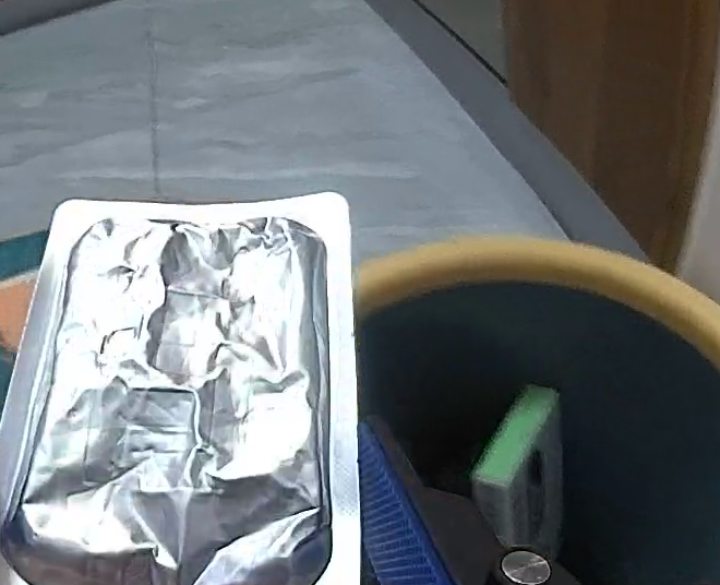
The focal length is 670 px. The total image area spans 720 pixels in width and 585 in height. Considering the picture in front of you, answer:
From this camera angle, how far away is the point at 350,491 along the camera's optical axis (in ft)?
0.364

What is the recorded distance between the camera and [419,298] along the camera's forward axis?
312mm

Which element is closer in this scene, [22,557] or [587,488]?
[22,557]

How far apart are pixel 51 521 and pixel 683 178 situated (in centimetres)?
47.7

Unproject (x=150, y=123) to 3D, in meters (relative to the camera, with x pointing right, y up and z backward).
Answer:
(-0.319, 0.264, -0.985)

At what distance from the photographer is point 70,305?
123 millimetres

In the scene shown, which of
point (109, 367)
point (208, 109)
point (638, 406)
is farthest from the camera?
point (208, 109)

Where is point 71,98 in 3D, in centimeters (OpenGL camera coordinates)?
(-51.0, 35.6, -110.0)

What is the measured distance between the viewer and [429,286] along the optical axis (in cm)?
31.1

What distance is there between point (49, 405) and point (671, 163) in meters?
0.476

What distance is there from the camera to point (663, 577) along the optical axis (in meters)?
0.316

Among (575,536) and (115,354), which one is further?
(575,536)

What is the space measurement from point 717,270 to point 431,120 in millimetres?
656

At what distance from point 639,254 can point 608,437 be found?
25.9 cm

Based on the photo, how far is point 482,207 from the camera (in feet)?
2.490

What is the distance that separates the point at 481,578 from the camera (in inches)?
3.13

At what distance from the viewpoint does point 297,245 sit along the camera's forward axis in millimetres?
135

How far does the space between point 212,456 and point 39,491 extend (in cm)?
3.0

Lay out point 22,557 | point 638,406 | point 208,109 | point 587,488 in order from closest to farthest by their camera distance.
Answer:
point 22,557, point 638,406, point 587,488, point 208,109

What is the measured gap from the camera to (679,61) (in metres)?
0.416

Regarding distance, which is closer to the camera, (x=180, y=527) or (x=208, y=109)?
(x=180, y=527)

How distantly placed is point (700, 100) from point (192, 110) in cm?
79.0

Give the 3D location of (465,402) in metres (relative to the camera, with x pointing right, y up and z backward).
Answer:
(0.057, -0.057, -0.349)
